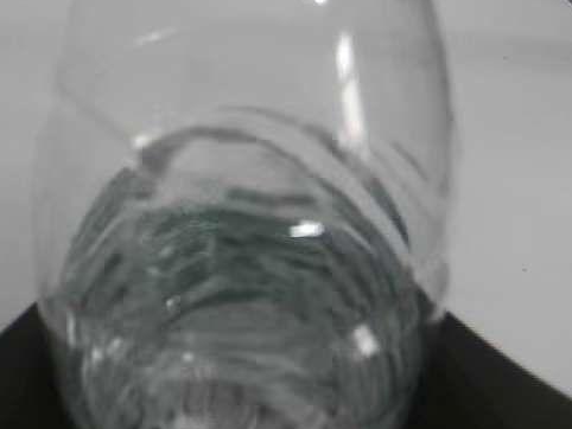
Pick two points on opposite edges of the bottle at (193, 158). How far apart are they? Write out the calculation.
Physical span ≈ 20.3 cm
Opposite edges: (38, 158), (451, 158)
Span in the image = 451 - 38 = 413 px
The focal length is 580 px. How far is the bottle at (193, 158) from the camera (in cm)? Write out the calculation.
Distance = focal length × physical span / span in the image = 580 × 20.3 / 413 = 28.5 cm
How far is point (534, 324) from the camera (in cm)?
20.8
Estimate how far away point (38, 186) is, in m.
0.26
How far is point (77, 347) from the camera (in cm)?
10.4
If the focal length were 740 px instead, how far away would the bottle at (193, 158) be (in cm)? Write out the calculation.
Distance = focal length × physical span / span in the image = 740 × 20.3 / 413 = 36.4 cm
